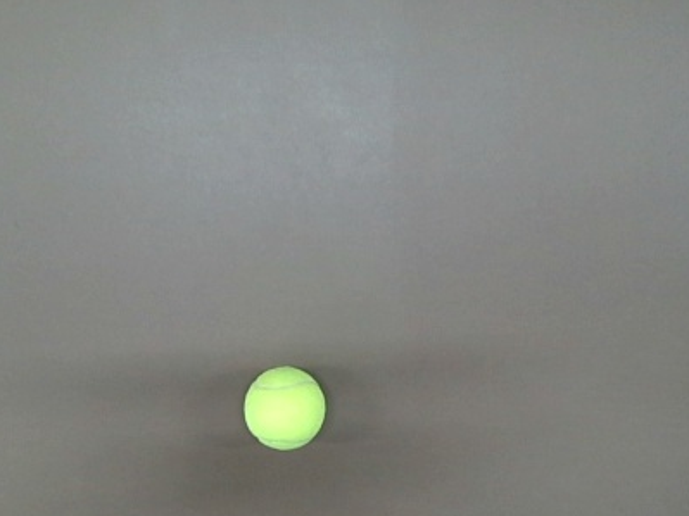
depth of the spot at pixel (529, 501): 545 mm
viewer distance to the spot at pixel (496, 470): 539 mm
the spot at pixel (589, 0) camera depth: 502 mm
